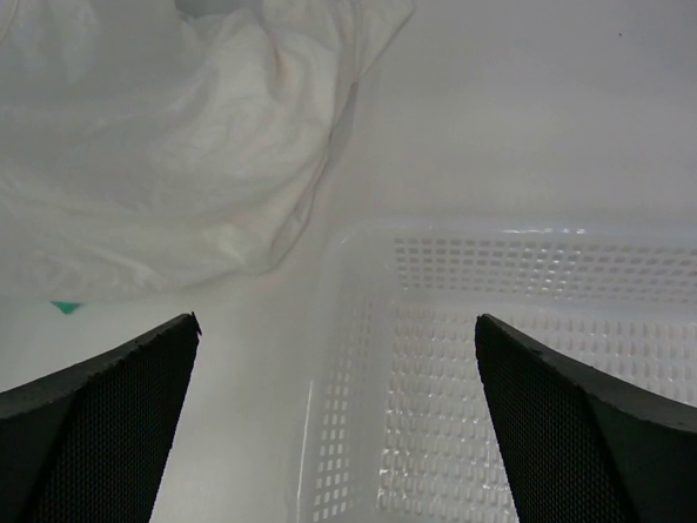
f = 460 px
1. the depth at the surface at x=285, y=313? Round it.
44 cm
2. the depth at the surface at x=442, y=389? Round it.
39 cm
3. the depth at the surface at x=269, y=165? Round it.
43 cm
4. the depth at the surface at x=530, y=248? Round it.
33 cm
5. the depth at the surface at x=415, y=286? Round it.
40 cm
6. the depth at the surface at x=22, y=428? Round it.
7 cm
